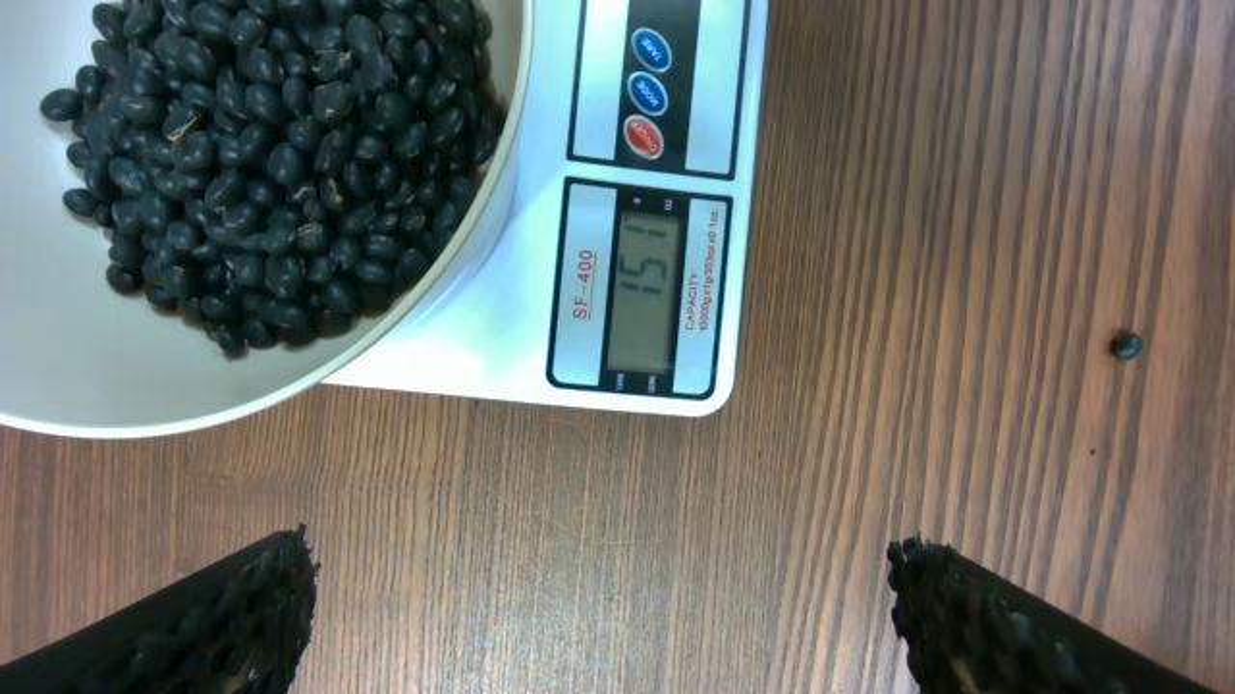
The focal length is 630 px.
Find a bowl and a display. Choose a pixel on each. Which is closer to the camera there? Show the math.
Bowl: at (112, 374), depth ≈ 14.9 cm
Display: at (641, 317), depth ≈ 20.4 cm
Compare the depths: 14.9 < 20.4
Closer to the camera: bowl
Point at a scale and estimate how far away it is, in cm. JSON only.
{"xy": [589, 324], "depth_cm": 20.3}
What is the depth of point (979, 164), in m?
0.217
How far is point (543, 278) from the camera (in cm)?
20.1
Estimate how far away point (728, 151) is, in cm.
20.4
